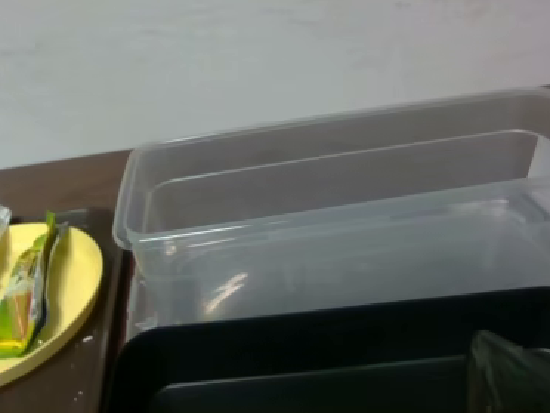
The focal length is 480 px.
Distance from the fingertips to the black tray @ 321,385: 20.5 cm.
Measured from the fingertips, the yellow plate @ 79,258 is 32.3 cm away.
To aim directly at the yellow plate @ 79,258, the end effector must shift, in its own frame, down.
